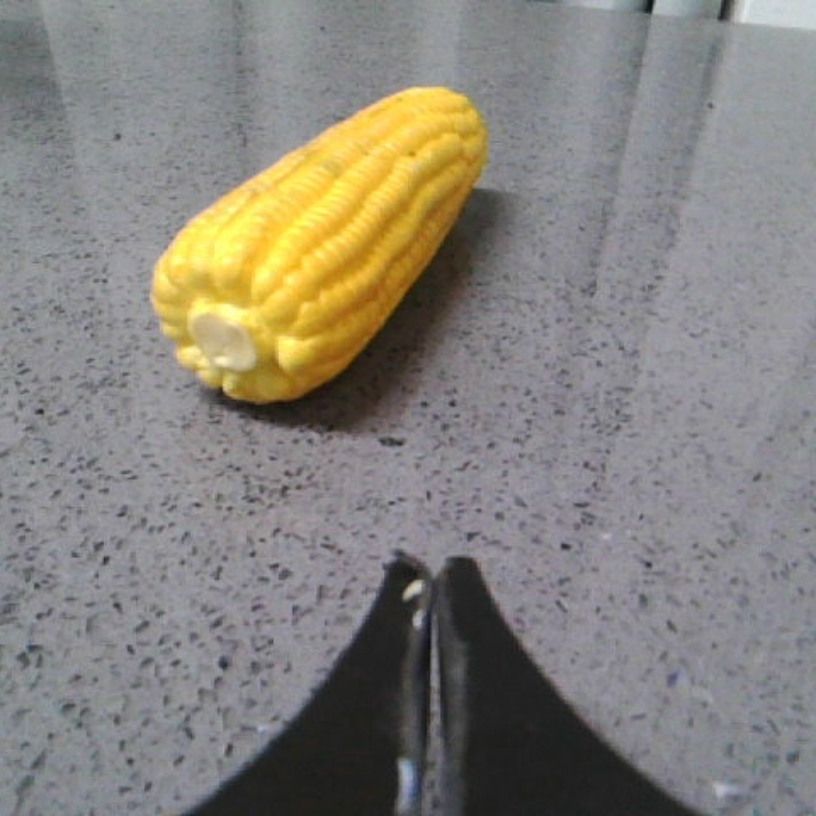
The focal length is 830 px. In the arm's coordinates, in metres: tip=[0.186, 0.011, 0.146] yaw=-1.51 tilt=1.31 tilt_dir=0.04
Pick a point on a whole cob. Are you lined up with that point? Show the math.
Whole cob: at (325, 238)
Where the gripper would land if it went straight down: (425, 769)
Offset right in the picture ≈ -0.025 m
Offset up in the picture ≈ 0.103 m
Picture right, in the arm's axes = (cos(yaw), sin(yaw)) = (cos(-1.51), sin(-1.51)) = (0.061, -0.998)
Picture up, in the arm's axes = (-sin(yaw), cos(yaw)) = (0.998, 0.061)
Move = offset right × picture right + offset up × picture up = -0.025 × (0.061, -0.998) + 0.103 × (0.998, 0.061) = (0.101, 0.031) m
Target = tip + move = (0.186, 0.011) + (0.101, 0.031) = (0.287, 0.042) m
Distance to move = √(0.101² + 0.031²) = 0.106 m
Lined up (within 0.02 m)? 0.106 ≥ 0.02, so no
